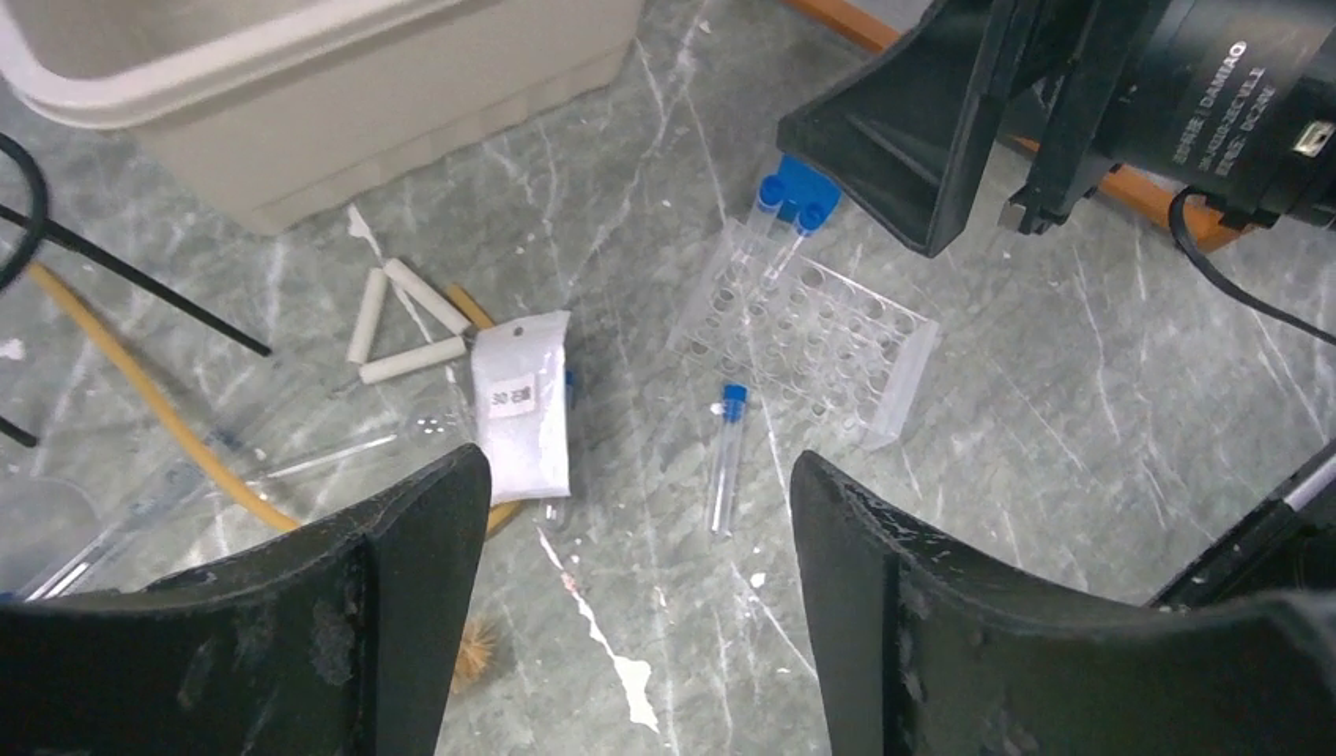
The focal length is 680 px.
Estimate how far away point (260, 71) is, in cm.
25.7
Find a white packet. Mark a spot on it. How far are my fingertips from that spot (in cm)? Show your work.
Where the fingertips would meet: at (638, 462), depth ≈ 14.9 cm
White packet: at (517, 361), depth ≈ 34.9 cm
Ahead = object depth - fingertip depth = 34.9 - 14.9 = 20.0 cm
Right of the fingertips ≈ -7.0 cm
Down from the fingertips ≈ -2.8 cm
Straight-line distance = sqrt(ahead^2 + right^2 + down^2) = sqrt(20.0^2 + (-7.0)^2 + (-2.8)^2) = 21.4 cm
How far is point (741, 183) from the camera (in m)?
0.428
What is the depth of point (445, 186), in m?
0.400
